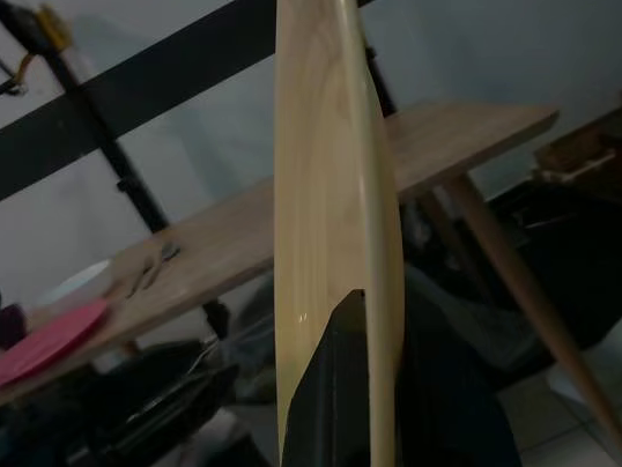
### Find the real distance, not the image one, between the pink plate at x=45, y=331 and point x=112, y=338.
187 millimetres

### Tell me if point x=620, y=410 is beyond 2000 millimetres from the camera.
no

